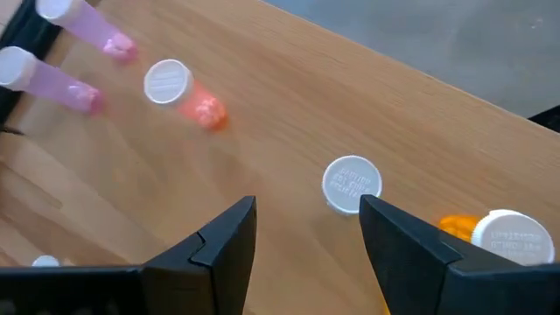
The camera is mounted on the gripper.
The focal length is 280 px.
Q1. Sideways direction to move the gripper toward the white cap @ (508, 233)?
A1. right

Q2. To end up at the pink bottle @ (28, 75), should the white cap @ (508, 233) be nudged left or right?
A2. left

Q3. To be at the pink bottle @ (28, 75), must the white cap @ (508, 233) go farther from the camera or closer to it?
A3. farther

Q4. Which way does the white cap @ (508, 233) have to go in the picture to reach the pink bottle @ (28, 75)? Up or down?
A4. up

